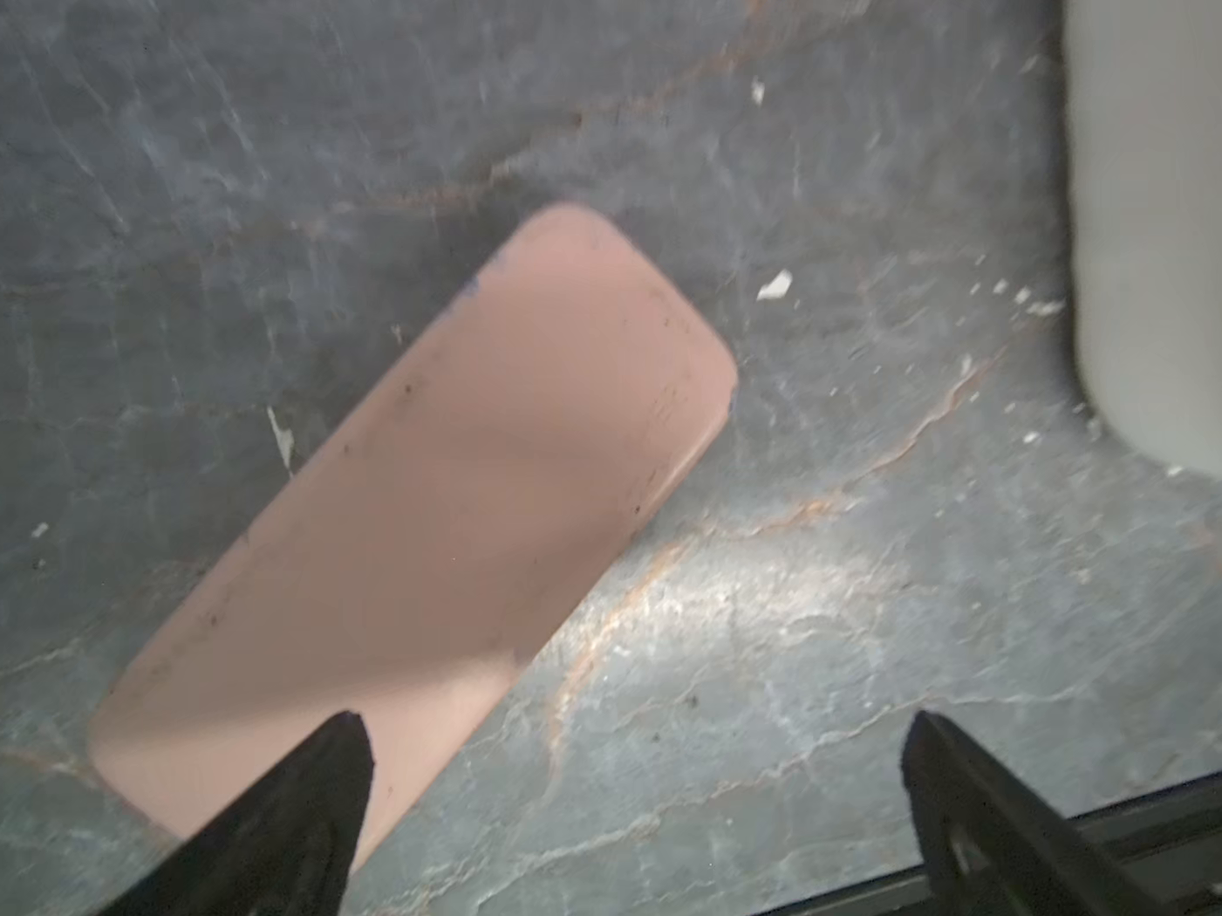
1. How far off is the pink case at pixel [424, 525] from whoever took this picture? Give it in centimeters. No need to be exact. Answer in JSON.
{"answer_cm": 13}
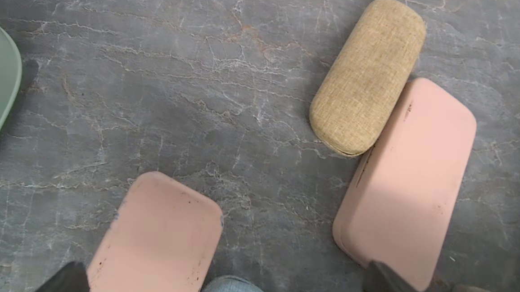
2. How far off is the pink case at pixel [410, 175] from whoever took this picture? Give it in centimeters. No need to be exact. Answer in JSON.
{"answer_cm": 24}
